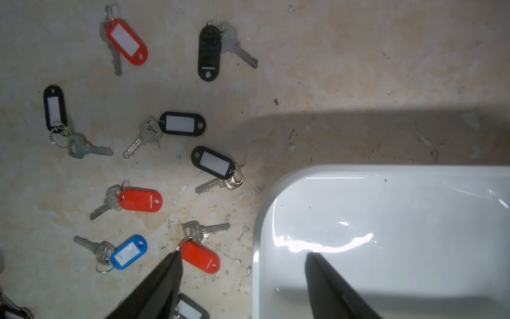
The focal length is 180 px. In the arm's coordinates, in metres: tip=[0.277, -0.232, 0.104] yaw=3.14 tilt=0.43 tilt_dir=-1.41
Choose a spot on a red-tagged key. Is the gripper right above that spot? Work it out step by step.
Red-tagged key: pixel (121, 34)
Going straight down, the gripper lands at: (255, 206)
Error right in the image ≈ -0.138 m
Error up in the image ≈ 0.169 m
Image right, in the arm's axes = (cos(yaw), sin(yaw)) = (cos(3.14), sin(3.14)) = (-1.000, 0.002)
Image up, in the arm's axes = (-sin(yaw), cos(yaw)) = (-0.002, -1.000)
Move = error right * image right + error up * image up = -0.138 * (-1.000, 0.002) + 0.169 * (-0.002, -1.000) = (0.138, -0.169) m
Goal = tip + move = (0.277, -0.232) + (0.138, -0.169) = (0.415, -0.401) m
Length of the move = sqrt(0.138^2 + (-0.169)^2) = 0.218 m
Lined up (within 0.02 m)? 0.218 >= 0.02, so no
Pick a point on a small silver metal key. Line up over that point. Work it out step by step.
Small silver metal key: pixel (149, 134)
Going straight down, the gripper lands at: (255, 206)
Error right in the image ≈ -0.112 m
Error up in the image ≈ 0.072 m
Image right, in the arm's axes = (cos(yaw), sin(yaw)) = (cos(3.14), sin(3.14)) = (-1.000, 0.002)
Image up, in the arm's axes = (-sin(yaw), cos(yaw)) = (-0.002, -1.000)
Move = error right * image right + error up * image up = -0.112 * (-1.000, 0.002) + 0.072 * (-0.002, -1.000) = (0.112, -0.072) m
Goal = tip + move = (0.277, -0.232) + (0.112, -0.072) = (0.389, -0.304) m
Length of the move = sqrt(0.112^2 + (-0.072)^2) = 0.133 m
Lined up before the move (within 0.02 m)? 0.133 >= 0.02, so no
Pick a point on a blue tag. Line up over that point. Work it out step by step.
Blue tag: pixel (130, 251)
Going straight down, the gripper lands at: (255, 206)
Error right in the image ≈ -0.142 m
Error up in the image ≈ -0.050 m
Image right, in the arm's axes = (cos(yaw), sin(yaw)) = (cos(3.14), sin(3.14)) = (-1.000, 0.002)
Image up, in the arm's axes = (-sin(yaw), cos(yaw)) = (-0.002, -1.000)
Move = error right * image right + error up * image up = -0.142 * (-1.000, 0.002) + (-0.050) * (-0.002, -1.000) = (0.142, 0.050) m
Goal = tip + move = (0.277, -0.232) + (0.142, 0.050) = (0.419, -0.182) m
Length of the move = sqrt(0.142^2 + 0.050^2) = 0.151 m
Lined up before the move (within 0.02 m)? 0.151 >= 0.02, so no
